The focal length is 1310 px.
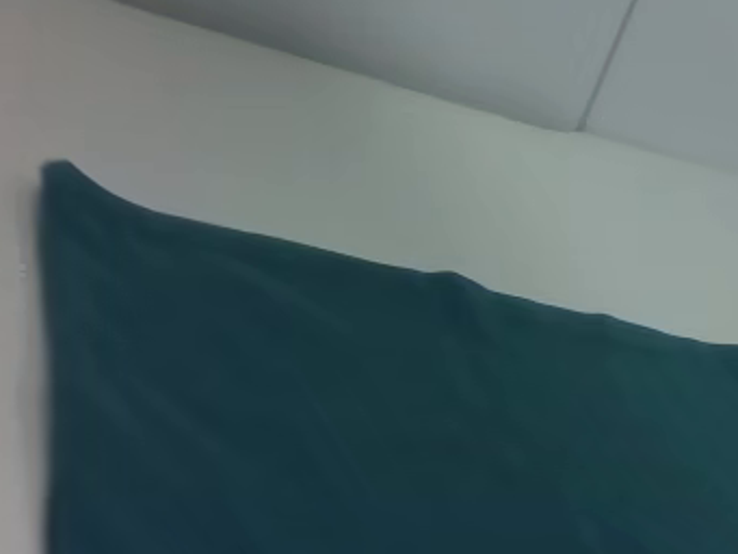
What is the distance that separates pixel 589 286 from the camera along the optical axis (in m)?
0.672

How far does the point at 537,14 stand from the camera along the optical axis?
3.036ft

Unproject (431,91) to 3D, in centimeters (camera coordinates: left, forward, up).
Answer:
(-4.4, 93.5, 13.1)

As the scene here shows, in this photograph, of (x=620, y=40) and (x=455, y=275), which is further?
(x=620, y=40)

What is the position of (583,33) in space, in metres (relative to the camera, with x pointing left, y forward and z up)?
(-0.152, 0.940, 0.173)

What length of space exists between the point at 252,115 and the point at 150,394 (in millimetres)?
328

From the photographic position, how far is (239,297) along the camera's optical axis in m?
0.507

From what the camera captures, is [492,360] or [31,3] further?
[31,3]

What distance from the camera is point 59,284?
18.41 inches

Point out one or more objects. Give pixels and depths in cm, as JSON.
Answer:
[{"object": "flat shirt", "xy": [496, 522], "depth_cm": 42.5}]

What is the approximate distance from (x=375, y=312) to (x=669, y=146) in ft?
1.716

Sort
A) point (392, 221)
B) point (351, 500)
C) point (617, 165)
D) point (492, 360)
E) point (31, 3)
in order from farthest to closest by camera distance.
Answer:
point (617, 165)
point (31, 3)
point (392, 221)
point (492, 360)
point (351, 500)

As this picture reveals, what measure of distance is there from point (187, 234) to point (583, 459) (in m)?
0.185

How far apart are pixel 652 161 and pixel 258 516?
655mm

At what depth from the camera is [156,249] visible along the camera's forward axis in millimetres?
519

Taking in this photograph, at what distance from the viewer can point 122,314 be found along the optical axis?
1.518 feet

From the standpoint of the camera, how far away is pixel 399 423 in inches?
18.22

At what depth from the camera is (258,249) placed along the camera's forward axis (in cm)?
55.5
